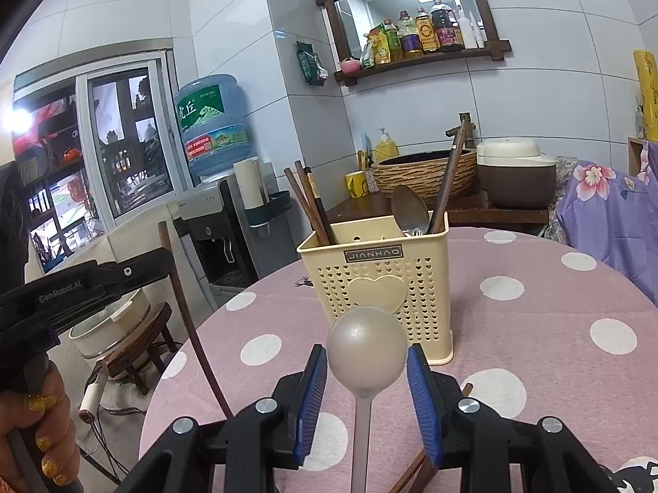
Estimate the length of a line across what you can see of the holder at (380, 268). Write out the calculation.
Actual size ≈ 13.3 cm
Edges: (317, 294), (449, 289)
Size in the image = √((449 - 317)² + (294 - 289)²) = 132 px
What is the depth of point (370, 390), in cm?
11.8
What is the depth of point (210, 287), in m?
1.135
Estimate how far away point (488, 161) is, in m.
0.667
